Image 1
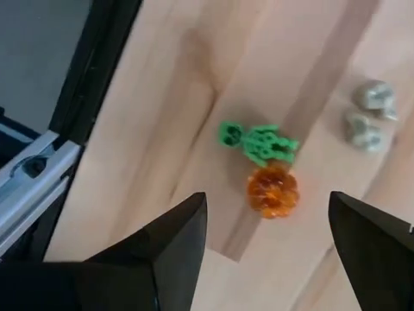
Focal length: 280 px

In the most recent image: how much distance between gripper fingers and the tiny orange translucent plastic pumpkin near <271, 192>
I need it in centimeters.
1.4 cm.
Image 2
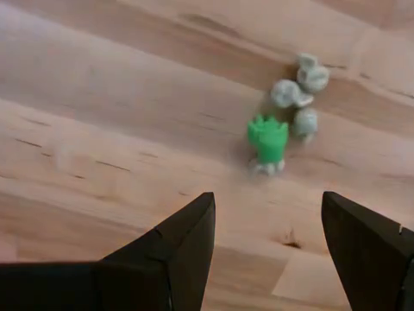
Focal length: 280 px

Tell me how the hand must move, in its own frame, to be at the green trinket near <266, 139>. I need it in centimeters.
0.2 cm to the left / 2.0 cm up / 1.9 cm forward.
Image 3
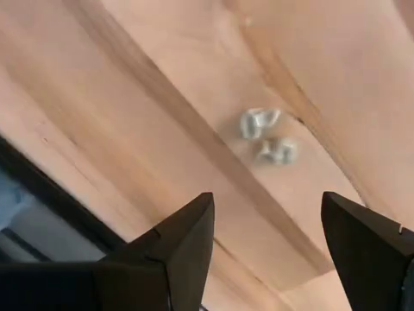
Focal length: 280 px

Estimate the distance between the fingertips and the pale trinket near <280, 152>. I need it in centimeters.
3.0 cm.
